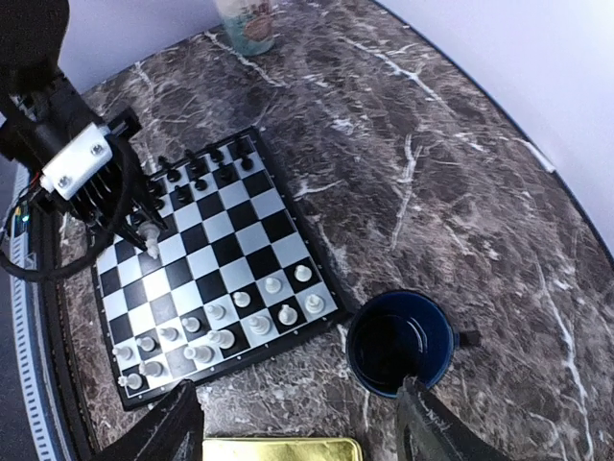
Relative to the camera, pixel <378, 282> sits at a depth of 0.347 m.
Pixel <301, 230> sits 0.364 m from the camera.
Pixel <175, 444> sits 0.067 m from the camera.
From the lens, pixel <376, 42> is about 0.514 m away.
